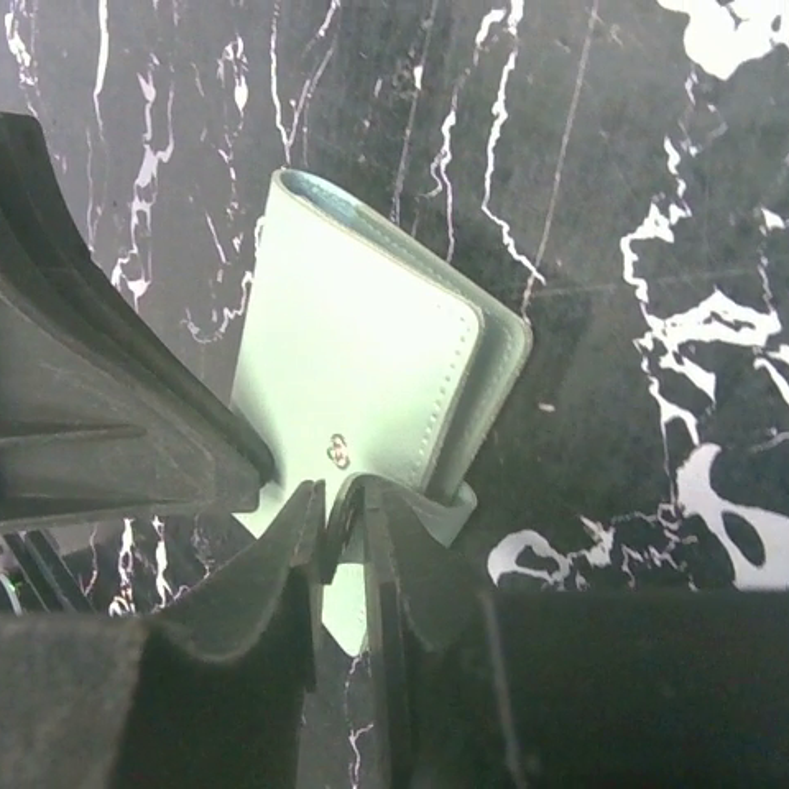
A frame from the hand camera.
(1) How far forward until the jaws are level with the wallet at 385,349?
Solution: 1.2 inches
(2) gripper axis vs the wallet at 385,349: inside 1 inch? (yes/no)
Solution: yes
